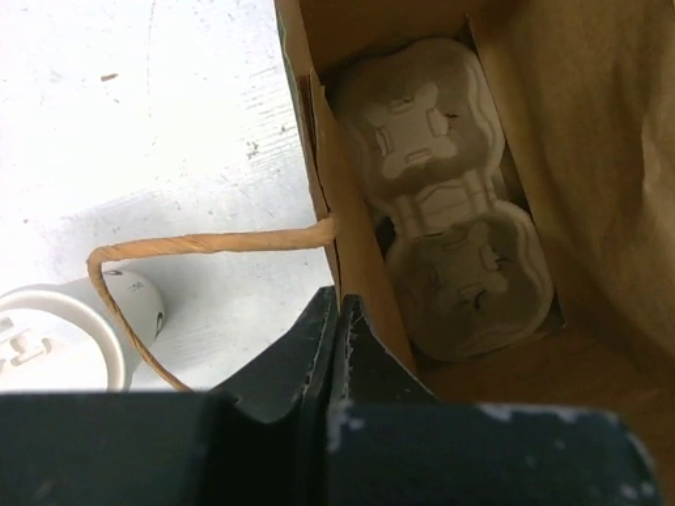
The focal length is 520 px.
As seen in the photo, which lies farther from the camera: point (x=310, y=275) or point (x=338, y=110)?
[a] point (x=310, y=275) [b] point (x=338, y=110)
[a]
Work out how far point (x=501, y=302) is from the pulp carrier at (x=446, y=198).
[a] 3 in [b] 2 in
[a]
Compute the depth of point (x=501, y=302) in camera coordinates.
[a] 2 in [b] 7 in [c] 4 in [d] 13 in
[d]
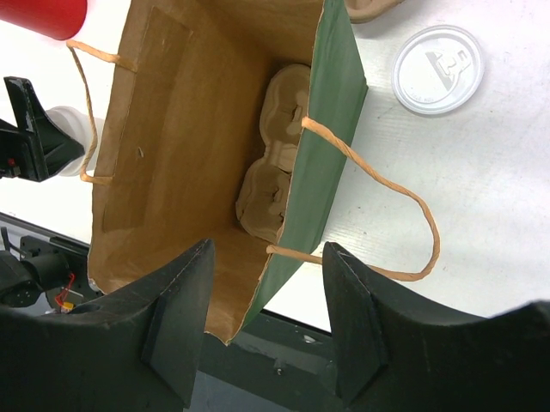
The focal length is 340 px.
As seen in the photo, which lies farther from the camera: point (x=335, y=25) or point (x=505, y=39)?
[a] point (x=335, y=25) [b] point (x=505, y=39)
[b]
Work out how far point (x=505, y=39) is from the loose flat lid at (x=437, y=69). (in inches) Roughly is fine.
3 in
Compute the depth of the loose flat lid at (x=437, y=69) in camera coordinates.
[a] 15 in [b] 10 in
[a]
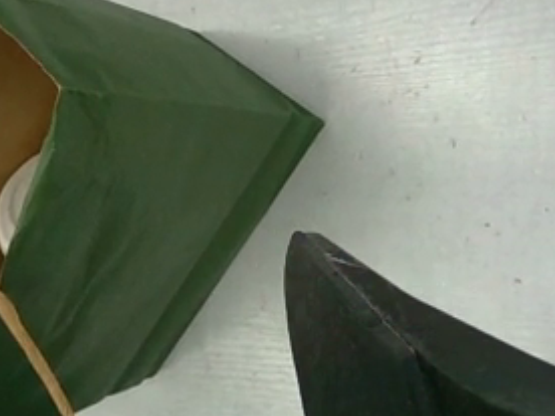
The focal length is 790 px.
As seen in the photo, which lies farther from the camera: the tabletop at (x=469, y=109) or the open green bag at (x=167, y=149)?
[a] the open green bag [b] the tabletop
[b]
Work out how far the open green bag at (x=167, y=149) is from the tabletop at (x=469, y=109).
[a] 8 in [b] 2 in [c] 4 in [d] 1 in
[a]
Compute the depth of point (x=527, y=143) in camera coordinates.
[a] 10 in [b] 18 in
[b]
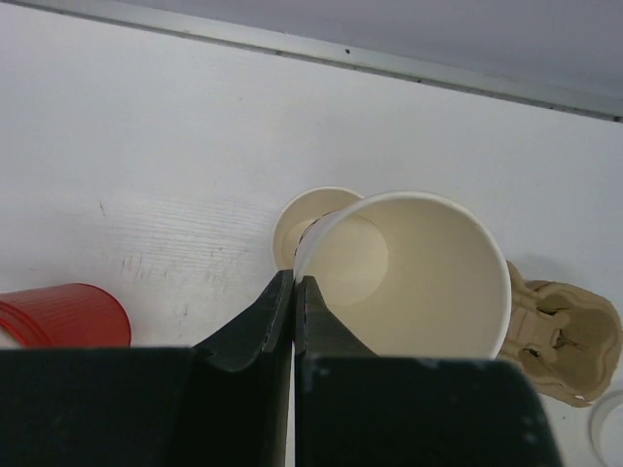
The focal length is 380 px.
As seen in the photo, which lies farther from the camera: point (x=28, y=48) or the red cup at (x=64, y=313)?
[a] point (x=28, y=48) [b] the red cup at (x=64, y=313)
[a]
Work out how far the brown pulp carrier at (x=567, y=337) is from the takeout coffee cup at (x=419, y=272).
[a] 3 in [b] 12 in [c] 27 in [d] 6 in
[b]
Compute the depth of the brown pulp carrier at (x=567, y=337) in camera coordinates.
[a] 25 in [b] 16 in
[b]
